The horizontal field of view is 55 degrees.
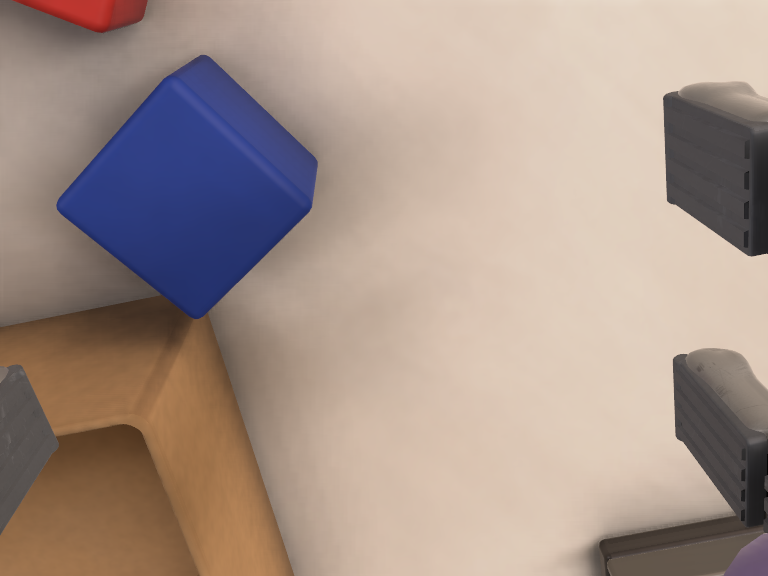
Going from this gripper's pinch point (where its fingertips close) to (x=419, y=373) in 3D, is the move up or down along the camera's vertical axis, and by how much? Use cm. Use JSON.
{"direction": "down", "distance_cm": 2.1}

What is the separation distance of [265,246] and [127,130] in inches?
1.81

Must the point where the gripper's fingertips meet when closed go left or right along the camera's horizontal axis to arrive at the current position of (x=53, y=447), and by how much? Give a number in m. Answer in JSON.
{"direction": "left", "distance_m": 0.061}

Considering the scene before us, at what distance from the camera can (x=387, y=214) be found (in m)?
0.25

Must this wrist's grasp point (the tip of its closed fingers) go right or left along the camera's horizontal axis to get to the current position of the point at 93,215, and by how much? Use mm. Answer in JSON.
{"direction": "left", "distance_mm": 70}

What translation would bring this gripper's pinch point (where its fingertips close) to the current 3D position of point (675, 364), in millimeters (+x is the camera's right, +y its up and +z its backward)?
(66, -4, -2)

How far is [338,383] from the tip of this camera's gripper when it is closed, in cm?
13.3

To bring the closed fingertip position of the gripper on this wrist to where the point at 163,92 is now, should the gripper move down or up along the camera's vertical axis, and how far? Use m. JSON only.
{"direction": "up", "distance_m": 0.060}

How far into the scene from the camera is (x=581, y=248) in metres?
0.26

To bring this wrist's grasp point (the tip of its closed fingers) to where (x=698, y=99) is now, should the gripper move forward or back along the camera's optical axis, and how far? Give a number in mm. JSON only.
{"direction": "back", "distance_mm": 28}

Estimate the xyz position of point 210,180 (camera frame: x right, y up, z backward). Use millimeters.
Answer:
(-46, 28, -192)

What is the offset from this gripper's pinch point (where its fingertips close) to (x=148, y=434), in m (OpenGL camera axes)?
(-0.054, -0.027, -0.041)

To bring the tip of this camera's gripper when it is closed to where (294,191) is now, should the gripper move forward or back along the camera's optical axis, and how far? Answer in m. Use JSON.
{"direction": "forward", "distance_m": 0.049}

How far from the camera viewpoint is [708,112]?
0.11 metres

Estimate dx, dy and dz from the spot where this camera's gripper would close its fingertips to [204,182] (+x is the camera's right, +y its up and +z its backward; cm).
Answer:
(-4.0, 3.9, -4.6)

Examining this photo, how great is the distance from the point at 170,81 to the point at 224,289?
0.189ft

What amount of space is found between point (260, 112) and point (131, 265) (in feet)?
0.20

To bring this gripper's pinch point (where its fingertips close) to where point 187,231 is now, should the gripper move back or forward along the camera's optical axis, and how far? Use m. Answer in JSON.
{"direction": "forward", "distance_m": 0.051}

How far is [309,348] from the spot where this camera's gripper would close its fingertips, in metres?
0.13

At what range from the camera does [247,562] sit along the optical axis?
248 mm
